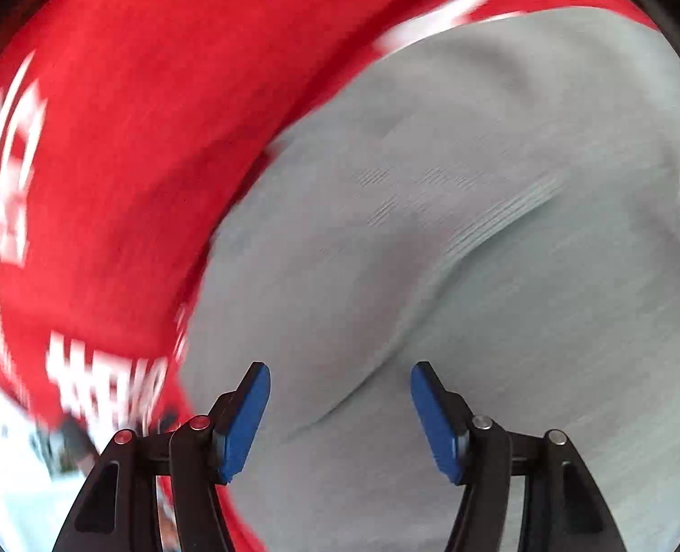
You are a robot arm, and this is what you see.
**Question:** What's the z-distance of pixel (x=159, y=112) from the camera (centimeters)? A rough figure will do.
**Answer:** Depth: 14 cm.

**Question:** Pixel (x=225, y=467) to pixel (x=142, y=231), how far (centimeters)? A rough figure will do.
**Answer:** About 24 cm apart.

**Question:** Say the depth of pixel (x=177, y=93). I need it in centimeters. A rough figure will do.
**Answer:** Pixel (x=177, y=93) sits about 14 cm away.

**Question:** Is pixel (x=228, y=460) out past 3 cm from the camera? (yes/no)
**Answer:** yes

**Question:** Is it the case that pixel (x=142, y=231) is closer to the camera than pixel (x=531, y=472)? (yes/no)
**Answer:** no

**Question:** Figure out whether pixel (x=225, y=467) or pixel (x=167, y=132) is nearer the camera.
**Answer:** The closer one is pixel (x=225, y=467).

